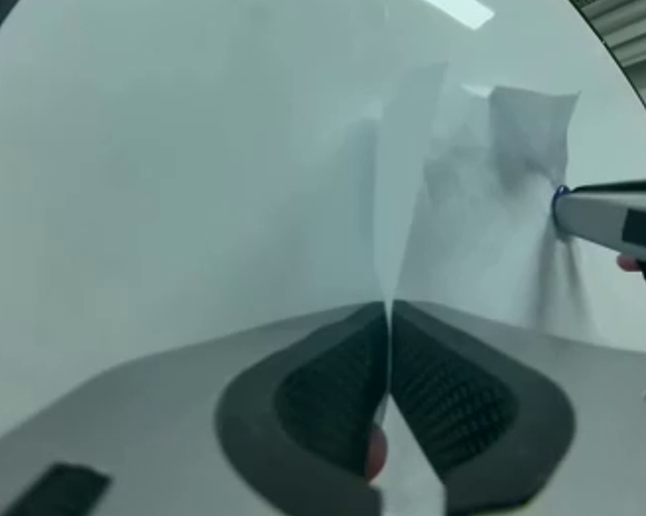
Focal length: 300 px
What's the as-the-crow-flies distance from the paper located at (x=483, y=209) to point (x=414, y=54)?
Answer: 92 mm or so.
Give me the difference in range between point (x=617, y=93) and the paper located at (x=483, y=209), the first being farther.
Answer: Point (x=617, y=93) is farther by 155 mm.
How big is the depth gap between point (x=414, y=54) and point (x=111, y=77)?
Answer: It's 46 mm deeper.
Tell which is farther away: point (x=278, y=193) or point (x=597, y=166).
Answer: Point (x=597, y=166), it's more distant.
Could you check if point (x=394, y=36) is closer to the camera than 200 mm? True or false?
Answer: true
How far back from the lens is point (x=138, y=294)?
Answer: Estimated at 89 mm.
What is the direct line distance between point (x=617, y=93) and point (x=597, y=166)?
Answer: roughly 271 mm
